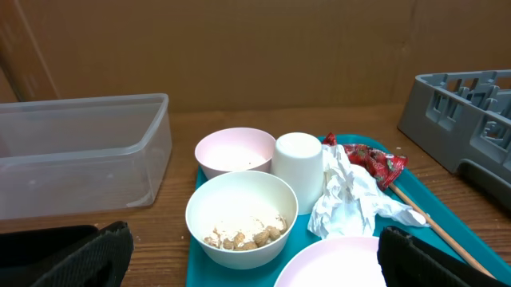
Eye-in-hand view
How far is the white bowl seen at (x=240, y=190) from me, looking through this camera, in centimeters? Answer: 32.3 centimetres
Estimate the left/right move needed to align the gripper with the white bowl seen at (x=240, y=190). (in centimeters) Answer: 1.9 centimetres left
